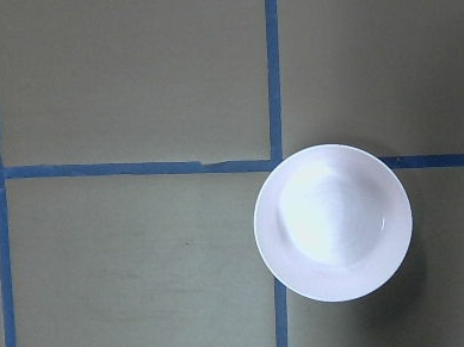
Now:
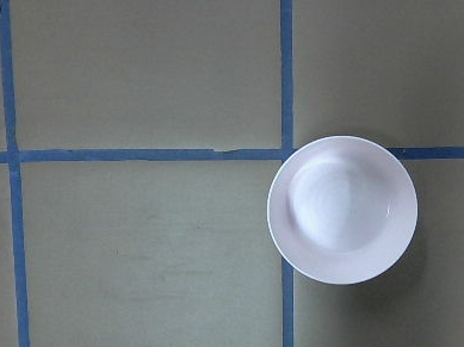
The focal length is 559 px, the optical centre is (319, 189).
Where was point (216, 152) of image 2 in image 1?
[203, 164]
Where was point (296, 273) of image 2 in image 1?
[288, 291]
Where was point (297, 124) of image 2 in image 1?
[286, 134]
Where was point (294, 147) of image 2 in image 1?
[282, 157]
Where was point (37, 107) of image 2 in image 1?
[21, 123]
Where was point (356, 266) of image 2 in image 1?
[349, 282]
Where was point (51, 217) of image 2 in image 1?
[37, 235]
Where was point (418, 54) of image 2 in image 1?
[410, 58]
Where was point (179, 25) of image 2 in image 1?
[163, 35]
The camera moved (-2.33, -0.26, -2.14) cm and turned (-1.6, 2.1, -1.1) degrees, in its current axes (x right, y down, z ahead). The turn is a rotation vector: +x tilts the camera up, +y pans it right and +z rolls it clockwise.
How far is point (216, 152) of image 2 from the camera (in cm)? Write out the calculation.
Same point in image 1: (203, 164)
Lens distortion: small
Corrected for the turn = (203, 164) rotated by (1.6, -2.1, 1.1) degrees = (182, 146)
Shift in x = 182 - 216 = -34 px
Pixels from centre = 182 - 319 = -137 px
Depth = (focal length * move right - pixels from centre * move ahead) / shift = (559 * (-2.33) - (-137) * (-2.14)) / (-34) = (-1302.47 - 293.18) / (-34) = -1595.65 / (-34) = 46.9 cm
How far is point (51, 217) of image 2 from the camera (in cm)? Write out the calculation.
Same point in image 1: (37, 235)
Lens distortion: small
Corrected for the turn = (37, 235) rotated by (1.6, -2.1, 1.1) degrees = (11, 214)
Shift in x = 11 - 51 = -40 px
Pixels from centre = 11 - 319 = -308 px
Depth = (focal length * move right - pixels from centre * move ahead) / shift = (559 * (-2.33) - (-308) * (-2.14)) / (-40) = (-1302.47 - 659.12) / (-40) = -1961.59 / (-40) = 49.0 cm
